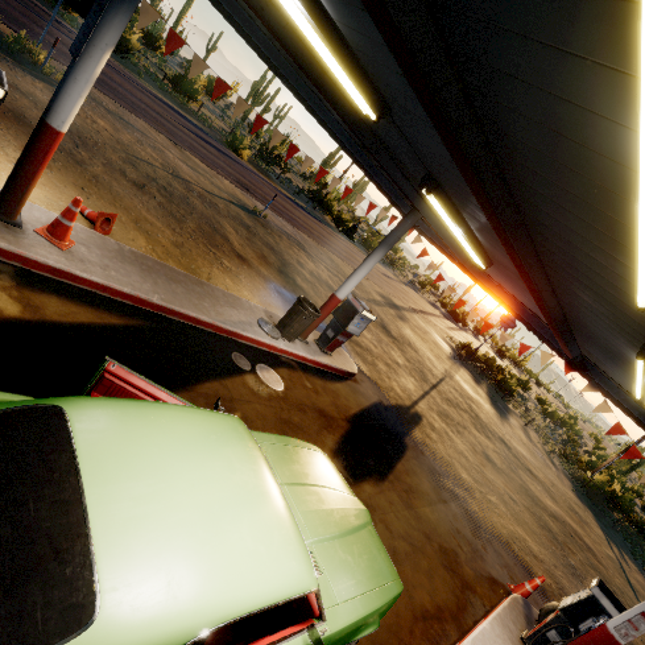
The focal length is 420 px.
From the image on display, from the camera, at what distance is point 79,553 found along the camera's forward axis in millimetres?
1769

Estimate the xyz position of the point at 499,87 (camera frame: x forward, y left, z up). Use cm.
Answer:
(263, -103, 137)

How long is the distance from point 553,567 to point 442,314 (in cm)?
4536

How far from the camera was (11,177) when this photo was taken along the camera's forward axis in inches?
203

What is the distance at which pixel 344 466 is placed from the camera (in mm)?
7323

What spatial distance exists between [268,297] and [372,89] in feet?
23.8

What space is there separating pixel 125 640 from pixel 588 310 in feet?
19.2

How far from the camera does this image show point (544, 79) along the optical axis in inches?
87.0

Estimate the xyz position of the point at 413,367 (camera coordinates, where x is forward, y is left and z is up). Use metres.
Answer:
(18.19, -3.86, -1.99)

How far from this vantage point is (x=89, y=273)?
579 cm

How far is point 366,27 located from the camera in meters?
3.54

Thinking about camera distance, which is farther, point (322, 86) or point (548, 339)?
point (548, 339)

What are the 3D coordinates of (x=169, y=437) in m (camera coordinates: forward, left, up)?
(2.61, 0.98, -0.74)

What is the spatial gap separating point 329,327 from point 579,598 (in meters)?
7.05

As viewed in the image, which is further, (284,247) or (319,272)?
(319,272)

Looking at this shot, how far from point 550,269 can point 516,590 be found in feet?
22.5

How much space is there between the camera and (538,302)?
661 cm

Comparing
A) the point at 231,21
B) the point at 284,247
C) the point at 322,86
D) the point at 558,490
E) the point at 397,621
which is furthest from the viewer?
the point at 558,490

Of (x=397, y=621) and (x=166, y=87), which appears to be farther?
(x=166, y=87)

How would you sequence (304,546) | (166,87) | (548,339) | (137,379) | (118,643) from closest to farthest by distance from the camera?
(118,643) < (304,546) < (137,379) < (548,339) < (166,87)

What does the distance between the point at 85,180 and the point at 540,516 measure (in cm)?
1676

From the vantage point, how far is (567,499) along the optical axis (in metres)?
20.7

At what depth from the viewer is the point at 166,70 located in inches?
1221
